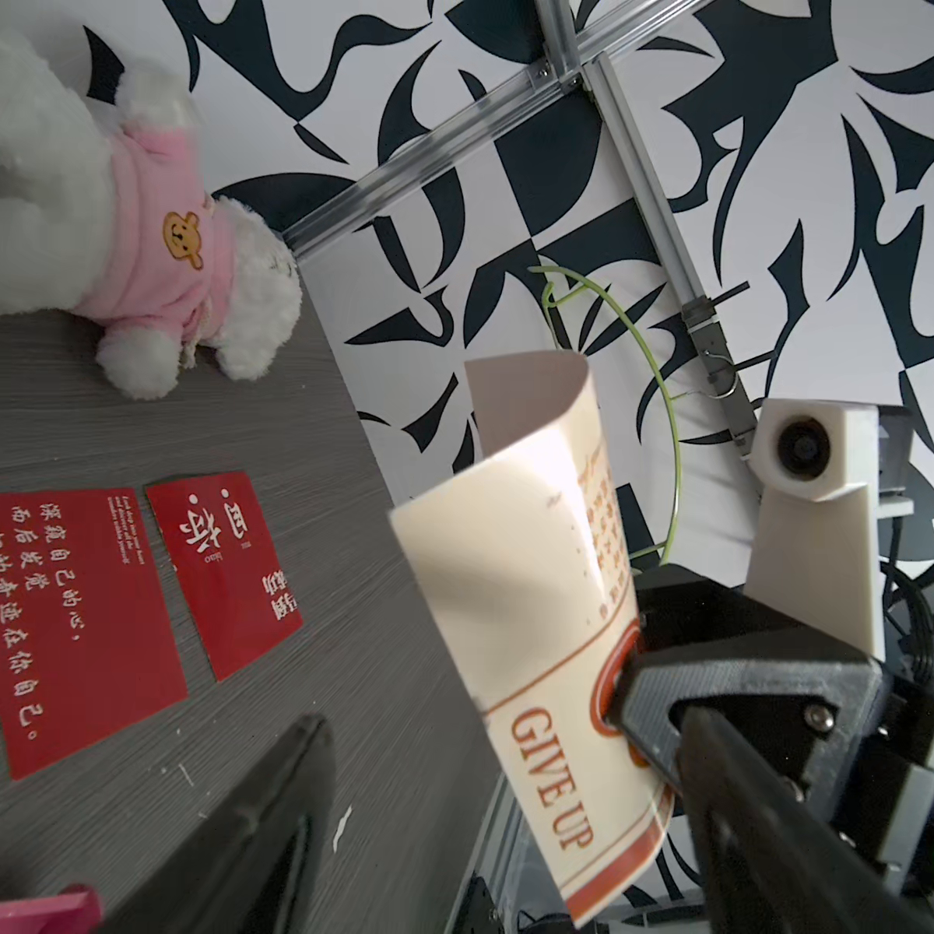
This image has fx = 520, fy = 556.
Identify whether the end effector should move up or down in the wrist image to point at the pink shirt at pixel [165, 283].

up

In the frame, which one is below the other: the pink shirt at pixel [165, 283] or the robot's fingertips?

the robot's fingertips

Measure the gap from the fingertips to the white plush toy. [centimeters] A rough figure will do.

roughly 40 cm

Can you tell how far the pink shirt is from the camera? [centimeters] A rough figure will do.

roughly 38 cm

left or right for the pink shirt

left

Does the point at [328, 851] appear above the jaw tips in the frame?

no

